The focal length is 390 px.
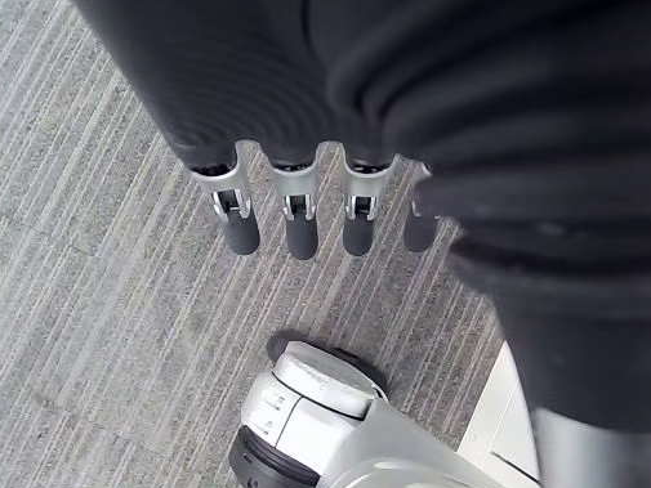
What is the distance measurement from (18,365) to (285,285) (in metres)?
0.428

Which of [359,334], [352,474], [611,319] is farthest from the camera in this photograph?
[359,334]

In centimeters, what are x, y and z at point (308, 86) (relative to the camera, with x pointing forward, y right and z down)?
(8.3, -0.3, -3.2)

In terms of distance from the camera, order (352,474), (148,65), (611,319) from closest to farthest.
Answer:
(611,319) < (148,65) < (352,474)

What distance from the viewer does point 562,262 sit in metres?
0.060

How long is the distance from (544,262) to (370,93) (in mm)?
43

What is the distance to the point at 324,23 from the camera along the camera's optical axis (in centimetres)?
6.6

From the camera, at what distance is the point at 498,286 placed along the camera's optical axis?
0.067 m

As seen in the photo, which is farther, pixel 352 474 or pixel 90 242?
pixel 90 242

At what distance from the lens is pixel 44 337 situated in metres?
0.628

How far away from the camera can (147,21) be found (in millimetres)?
71

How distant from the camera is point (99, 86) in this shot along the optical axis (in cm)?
69.7

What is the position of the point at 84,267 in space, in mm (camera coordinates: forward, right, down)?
(644, -378, 39)

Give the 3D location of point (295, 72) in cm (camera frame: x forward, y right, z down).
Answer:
(8.0, -0.5, -3.3)

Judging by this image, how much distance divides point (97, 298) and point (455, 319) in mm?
567

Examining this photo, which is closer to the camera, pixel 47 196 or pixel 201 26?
pixel 201 26

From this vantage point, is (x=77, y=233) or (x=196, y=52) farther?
(x=77, y=233)

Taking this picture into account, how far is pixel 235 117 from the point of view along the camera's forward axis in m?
0.096

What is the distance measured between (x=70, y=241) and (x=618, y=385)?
74.2 cm

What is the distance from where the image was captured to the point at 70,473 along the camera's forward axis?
593mm

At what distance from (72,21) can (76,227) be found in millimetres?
354

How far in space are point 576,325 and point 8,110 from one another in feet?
2.870

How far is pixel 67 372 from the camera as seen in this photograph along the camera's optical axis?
24.31 inches
